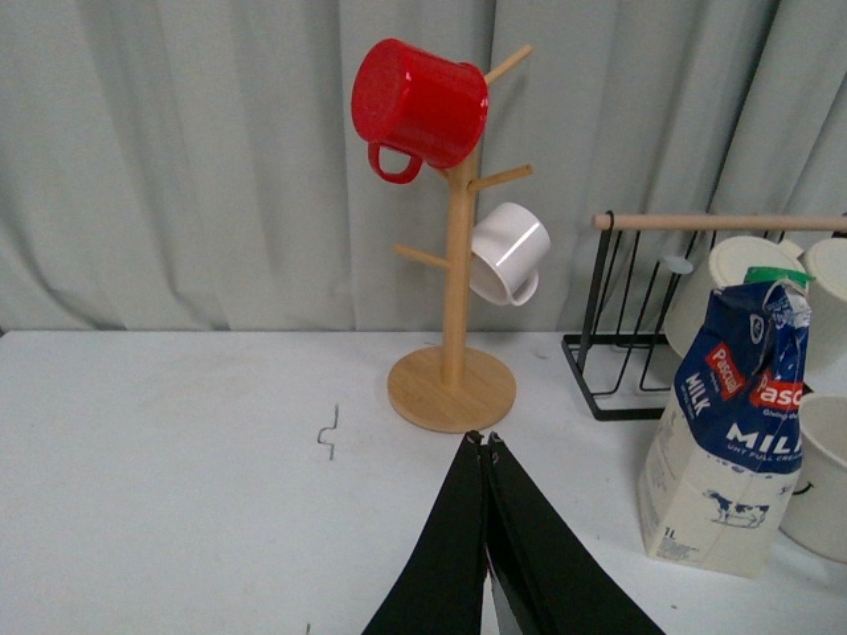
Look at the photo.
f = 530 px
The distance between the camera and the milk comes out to 11.6in.
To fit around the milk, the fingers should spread 3.4in.
